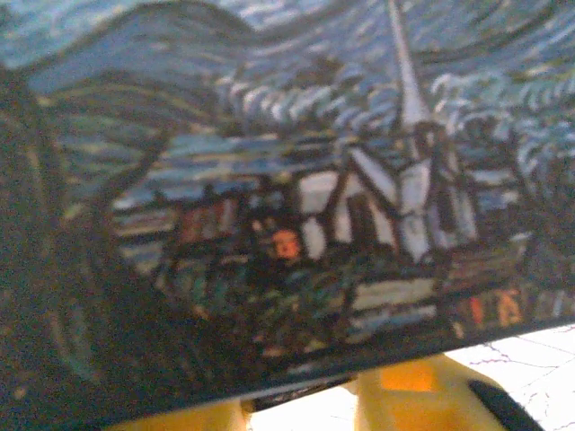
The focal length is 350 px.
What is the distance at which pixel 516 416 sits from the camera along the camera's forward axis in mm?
54

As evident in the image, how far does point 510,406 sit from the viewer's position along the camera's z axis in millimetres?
57

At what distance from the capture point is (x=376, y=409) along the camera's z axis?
56 millimetres

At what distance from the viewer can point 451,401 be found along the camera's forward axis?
0.192ft

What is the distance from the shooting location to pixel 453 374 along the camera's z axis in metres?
0.07
